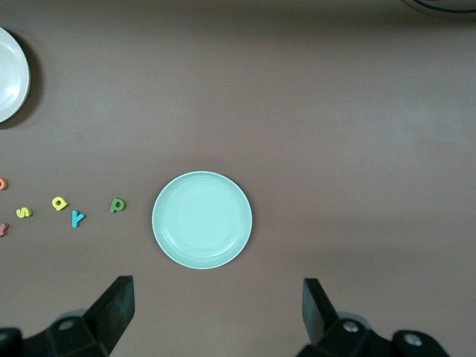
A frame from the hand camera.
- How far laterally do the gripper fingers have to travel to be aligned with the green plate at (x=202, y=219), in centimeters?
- left: 6.2cm
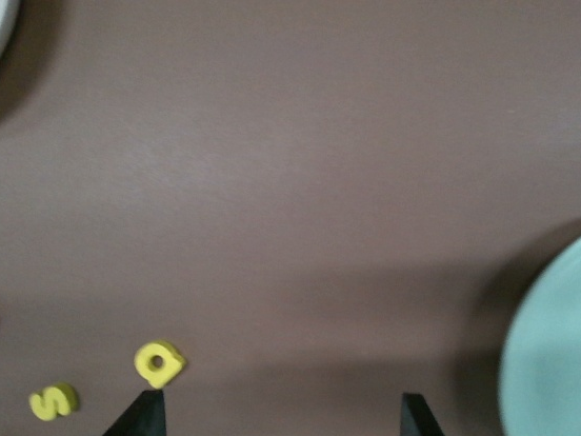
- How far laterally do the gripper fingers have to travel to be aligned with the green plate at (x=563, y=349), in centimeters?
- right: 15.8cm
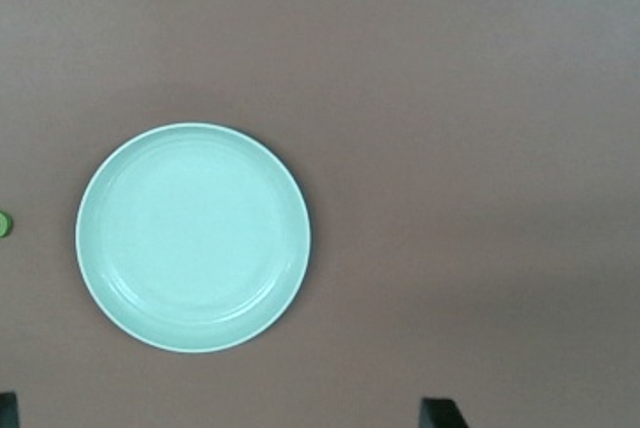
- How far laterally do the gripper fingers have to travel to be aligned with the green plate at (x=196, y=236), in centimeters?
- left: 5.0cm
